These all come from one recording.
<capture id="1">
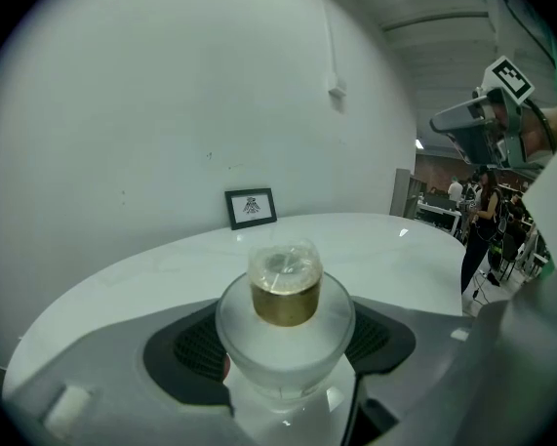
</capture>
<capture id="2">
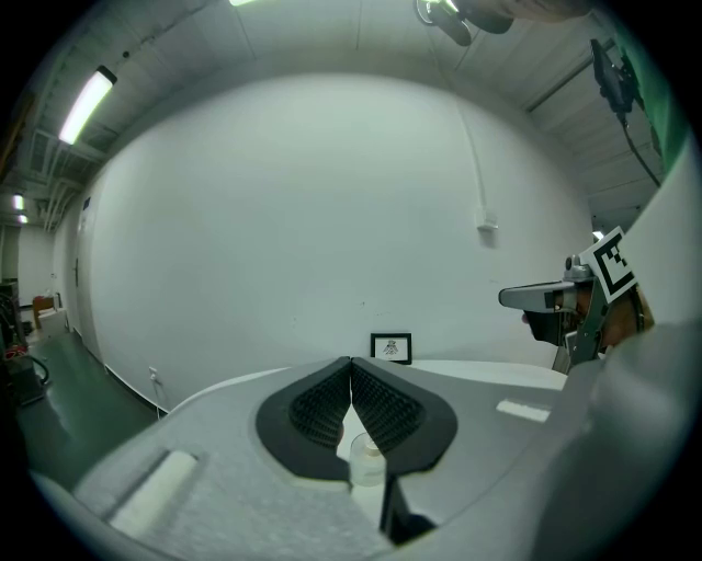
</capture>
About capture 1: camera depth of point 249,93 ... 37.2 cm
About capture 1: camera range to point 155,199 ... 33.1 cm
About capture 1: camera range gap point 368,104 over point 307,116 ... 16.4 cm
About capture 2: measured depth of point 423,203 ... 58.6 cm
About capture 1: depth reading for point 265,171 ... 47.5 cm
